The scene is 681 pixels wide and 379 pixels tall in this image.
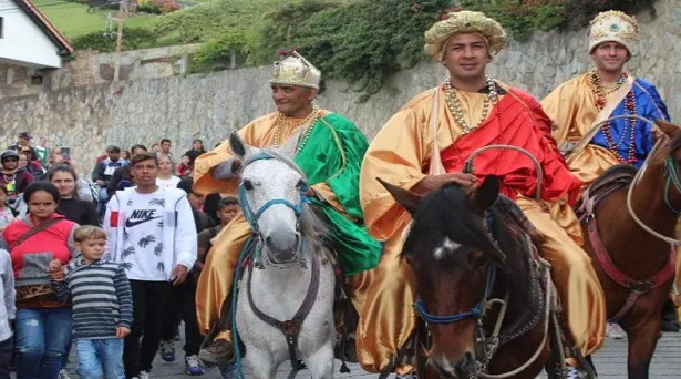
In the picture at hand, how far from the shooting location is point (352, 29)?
2488 centimetres

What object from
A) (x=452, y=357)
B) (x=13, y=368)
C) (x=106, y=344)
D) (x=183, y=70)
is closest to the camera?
(x=452, y=357)

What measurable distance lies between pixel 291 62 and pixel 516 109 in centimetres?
222

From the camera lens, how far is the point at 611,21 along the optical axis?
26.9ft

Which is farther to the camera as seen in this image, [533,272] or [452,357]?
[533,272]

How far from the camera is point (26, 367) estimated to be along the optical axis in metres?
8.04

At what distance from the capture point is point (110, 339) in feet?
26.6

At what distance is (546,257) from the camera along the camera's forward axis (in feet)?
17.6

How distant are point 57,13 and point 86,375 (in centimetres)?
5871

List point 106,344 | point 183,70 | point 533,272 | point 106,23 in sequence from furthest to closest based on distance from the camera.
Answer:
point 106,23 > point 183,70 > point 106,344 > point 533,272

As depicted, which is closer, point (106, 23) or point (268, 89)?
point (268, 89)

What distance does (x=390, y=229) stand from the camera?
5.43 meters

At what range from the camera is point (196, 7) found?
46.2 meters

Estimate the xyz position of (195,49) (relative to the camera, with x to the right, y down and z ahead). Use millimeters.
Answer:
(-5135, -4959, 37587)

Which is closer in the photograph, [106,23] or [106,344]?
[106,344]

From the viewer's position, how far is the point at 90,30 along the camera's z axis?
2121 inches

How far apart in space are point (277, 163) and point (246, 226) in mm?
1031

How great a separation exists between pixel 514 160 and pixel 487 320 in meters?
1.12

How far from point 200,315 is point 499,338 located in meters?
2.88

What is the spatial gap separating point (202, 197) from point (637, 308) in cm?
689

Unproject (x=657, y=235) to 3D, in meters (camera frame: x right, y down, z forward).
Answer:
(1.97, 0.29, 6.54)

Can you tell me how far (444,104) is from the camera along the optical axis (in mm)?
5734

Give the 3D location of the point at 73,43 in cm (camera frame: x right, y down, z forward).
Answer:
(-1145, -625, 4566)
